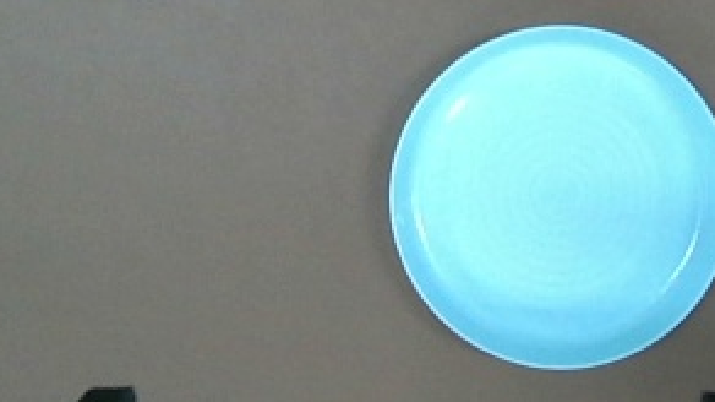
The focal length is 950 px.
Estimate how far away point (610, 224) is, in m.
0.53
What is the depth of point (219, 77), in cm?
53.9
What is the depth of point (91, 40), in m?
0.54
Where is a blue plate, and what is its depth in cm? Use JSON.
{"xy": [559, 187], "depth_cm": 52.7}
